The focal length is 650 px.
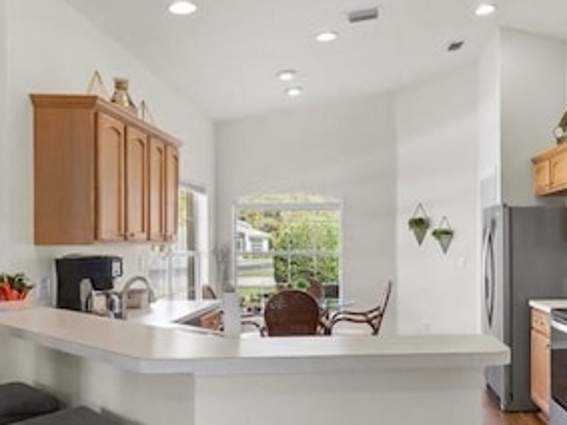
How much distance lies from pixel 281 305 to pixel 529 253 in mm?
2202

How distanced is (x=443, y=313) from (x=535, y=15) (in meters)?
3.44

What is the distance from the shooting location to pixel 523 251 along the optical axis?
5.17 m

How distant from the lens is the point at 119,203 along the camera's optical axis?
419 cm

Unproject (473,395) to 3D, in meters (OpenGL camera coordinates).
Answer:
(0.62, -0.61, -2.03)

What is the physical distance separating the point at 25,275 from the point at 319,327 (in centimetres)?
192

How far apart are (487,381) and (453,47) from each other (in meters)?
3.32

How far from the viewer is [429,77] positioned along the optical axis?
754 cm

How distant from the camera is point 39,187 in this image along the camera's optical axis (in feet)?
12.6

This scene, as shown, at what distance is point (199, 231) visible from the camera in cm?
786

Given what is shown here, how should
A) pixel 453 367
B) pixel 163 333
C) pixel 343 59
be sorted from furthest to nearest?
pixel 343 59, pixel 163 333, pixel 453 367

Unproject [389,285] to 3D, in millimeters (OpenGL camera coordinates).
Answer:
(1277, -876, -7611)

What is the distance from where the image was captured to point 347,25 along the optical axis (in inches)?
205

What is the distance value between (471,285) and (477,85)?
88.8 inches

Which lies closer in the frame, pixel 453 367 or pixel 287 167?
pixel 453 367

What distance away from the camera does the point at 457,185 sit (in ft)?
24.0

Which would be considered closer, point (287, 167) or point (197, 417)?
point (197, 417)

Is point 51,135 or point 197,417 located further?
point 51,135

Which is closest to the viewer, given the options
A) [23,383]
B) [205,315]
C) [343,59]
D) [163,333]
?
[163,333]

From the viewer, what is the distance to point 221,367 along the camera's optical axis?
2044 mm

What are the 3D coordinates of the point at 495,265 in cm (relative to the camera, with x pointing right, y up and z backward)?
(184, -46, -536)

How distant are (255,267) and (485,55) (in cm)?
378

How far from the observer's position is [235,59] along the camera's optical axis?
575 cm
